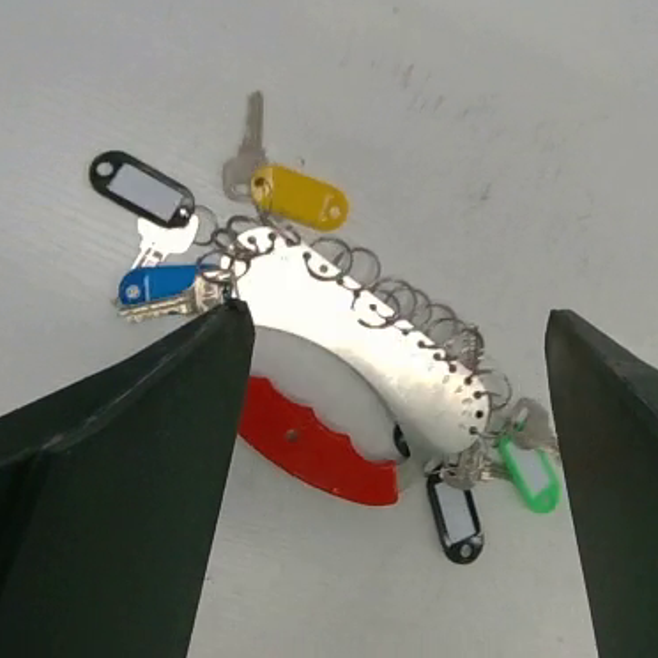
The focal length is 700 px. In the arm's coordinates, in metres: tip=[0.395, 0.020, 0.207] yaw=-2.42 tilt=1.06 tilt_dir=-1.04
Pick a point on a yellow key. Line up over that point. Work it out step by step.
Yellow key: at (305, 198)
Spot straight below the gripper: (281, 330)
Gap right in the picture ≈ 0.009 m
Gap up in the picture ≈ 0.063 m
Picture right, in the arm's axes = (cos(yaw), sin(yaw)) = (cos(-2.42), sin(-2.42)) = (-0.751, -0.661)
Picture up, in the arm's axes = (-sin(yaw), cos(yaw)) = (0.661, -0.751)
Move = gap right × picture right + gap up × picture up = 0.009 × (-0.751, -0.661) + 0.063 × (0.661, -0.751) = (0.035, -0.053) m
New position = tip + move = (0.395, 0.020) + (0.035, -0.053) = (0.430, -0.033) m
Length of the move = √(0.035² + (-0.053)²) = 0.064 m
Lined up before the move (within 0.02 m)? 0.064 ≥ 0.02, so no
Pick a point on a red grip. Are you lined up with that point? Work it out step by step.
Red grip: at (282, 428)
Spot straight below the gripper: (281, 330)
Gap right in the picture ≈ 0.002 m
Gap up in the picture ≈ -0.045 m
Picture right, in the arm's axes = (cos(yaw), sin(yaw)) = (cos(-2.42), sin(-2.42)) = (-0.751, -0.661)
Picture up, in the arm's axes = (-sin(yaw), cos(yaw)) = (0.661, -0.751)
Move = gap right × picture right + gap up × picture up = 0.002 × (-0.751, -0.661) + (-0.045) × (0.661, -0.751) = (-0.031, 0.032) m
New position = tip + move = (0.395, 0.020) + (-0.031, 0.032) = (0.364, 0.052) m
Length of the move = √((-0.031)² + 0.032²) = 0.045 m
Lined up (within 0.02 m)? 0.045 ≥ 0.02, so no
